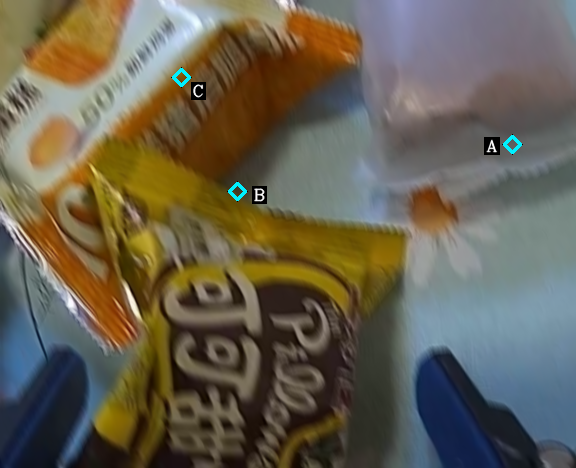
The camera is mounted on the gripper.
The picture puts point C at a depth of 122mm.
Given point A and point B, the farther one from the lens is point B.
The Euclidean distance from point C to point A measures 89mm.
